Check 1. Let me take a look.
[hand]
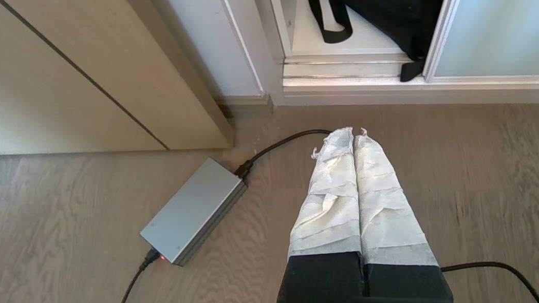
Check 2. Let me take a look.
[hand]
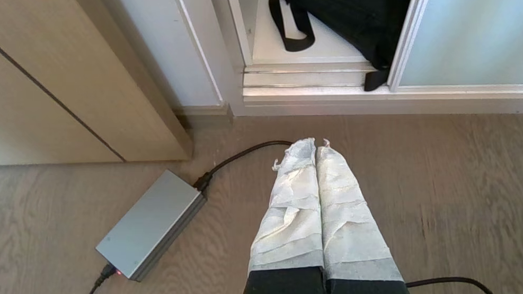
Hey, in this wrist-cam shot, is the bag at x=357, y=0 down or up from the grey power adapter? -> up
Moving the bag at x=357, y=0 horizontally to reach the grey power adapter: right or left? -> left
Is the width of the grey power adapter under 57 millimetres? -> no
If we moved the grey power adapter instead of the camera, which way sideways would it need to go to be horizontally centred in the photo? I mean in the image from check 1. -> right
